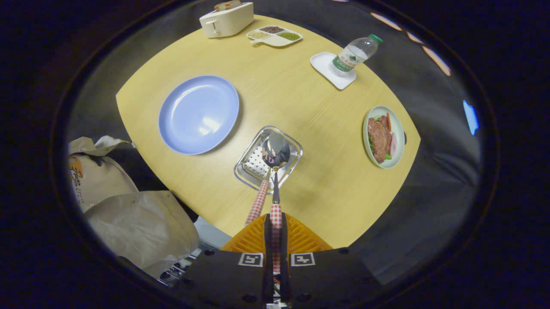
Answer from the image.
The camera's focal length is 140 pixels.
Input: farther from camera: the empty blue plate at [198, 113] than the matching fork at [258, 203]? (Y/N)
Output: Y
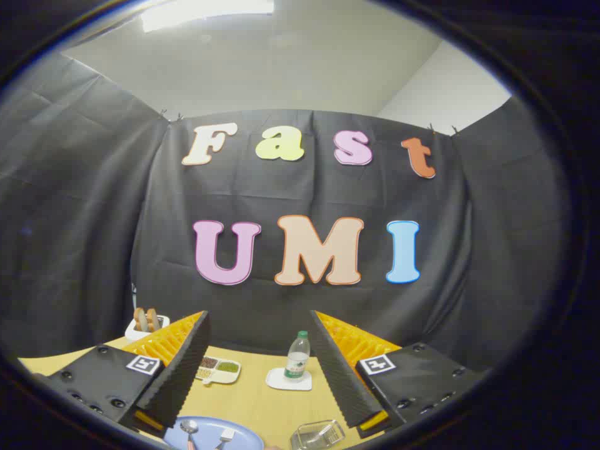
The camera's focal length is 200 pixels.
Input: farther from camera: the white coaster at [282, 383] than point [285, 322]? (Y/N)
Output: N
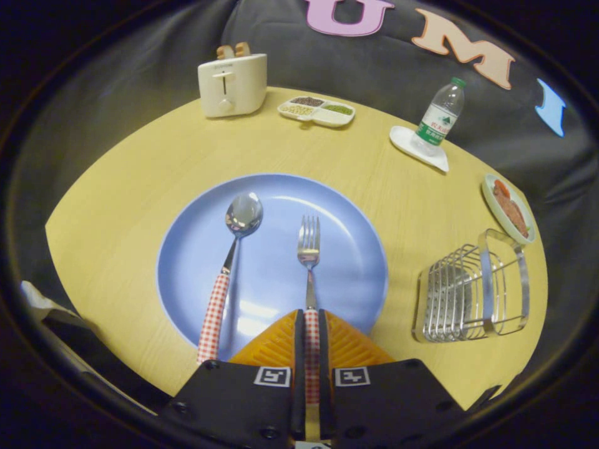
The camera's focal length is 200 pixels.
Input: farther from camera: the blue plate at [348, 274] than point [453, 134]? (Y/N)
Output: N
